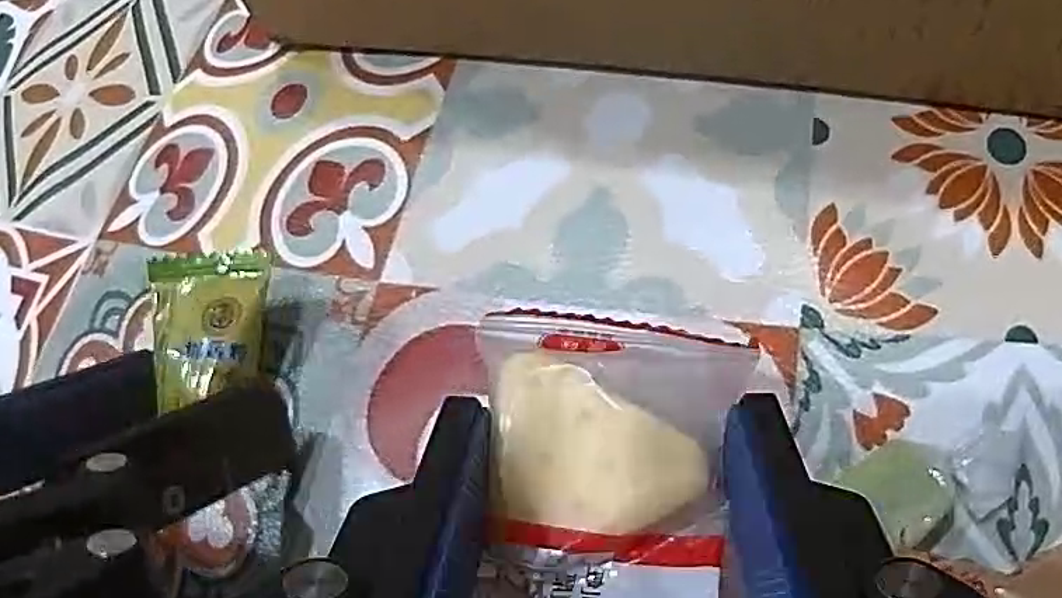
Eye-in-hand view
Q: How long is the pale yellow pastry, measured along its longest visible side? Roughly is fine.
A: 0.03 m
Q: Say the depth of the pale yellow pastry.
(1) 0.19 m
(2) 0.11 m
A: (2)
